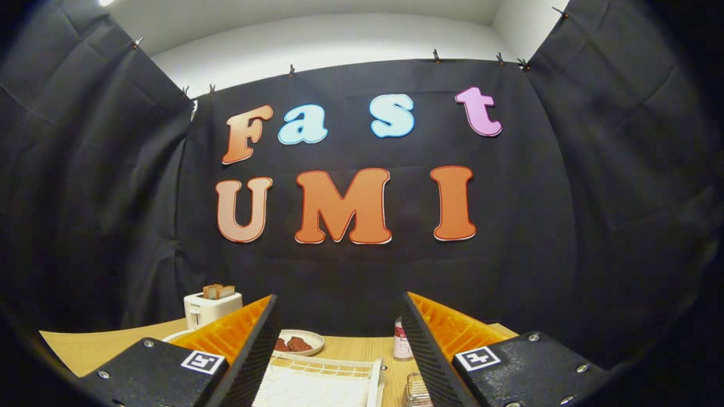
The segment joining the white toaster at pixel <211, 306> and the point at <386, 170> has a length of 76 centimetres.
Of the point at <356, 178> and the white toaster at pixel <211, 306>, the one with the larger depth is the point at <356, 178>.
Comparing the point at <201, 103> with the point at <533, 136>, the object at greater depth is the point at <201, 103>.
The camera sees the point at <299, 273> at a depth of 85 centimetres.
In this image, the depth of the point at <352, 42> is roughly 152 centimetres.
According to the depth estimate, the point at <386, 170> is 92 centimetres from the camera.
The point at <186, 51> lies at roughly 163 centimetres from the camera.
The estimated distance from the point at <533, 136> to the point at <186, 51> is 292 centimetres.
